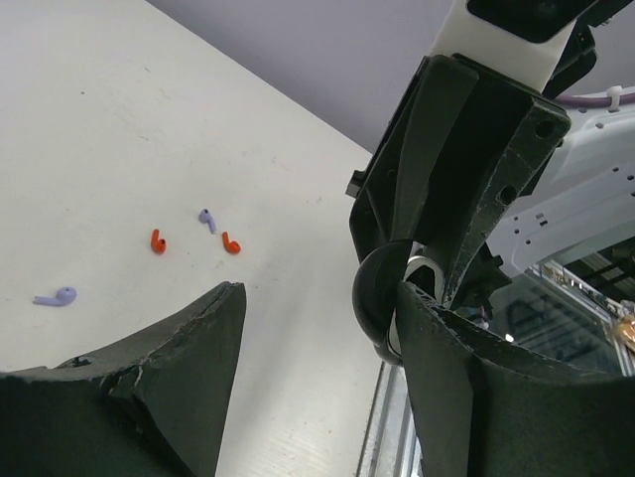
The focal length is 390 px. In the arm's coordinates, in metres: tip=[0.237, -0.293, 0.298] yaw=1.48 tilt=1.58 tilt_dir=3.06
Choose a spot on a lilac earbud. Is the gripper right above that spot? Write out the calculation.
Lilac earbud: at (64, 297)
Going straight down, the gripper lands at: (182, 445)
Offset right in the picture ≈ -0.135 m
Offset up in the picture ≈ 0.106 m
Picture right, in the arm's axes = (cos(yaw), sin(yaw)) = (cos(1.48), sin(1.48)) = (0.091, 0.996)
Picture up, in the arm's axes = (-sin(yaw), cos(yaw)) = (-0.996, 0.091)
Move = offset right · picture right + offset up · picture up = -0.135 · (0.091, 0.996) + 0.106 · (-0.996, 0.091) = (-0.118, -0.125) m
Goal = tip + move = (0.237, -0.293) + (-0.118, -0.125) = (0.119, -0.418) m
Length of the move = √((-0.118)² + (-0.125)²) = 0.172 m
Lined up (within 0.02 m)? 0.172 ≥ 0.02, so no
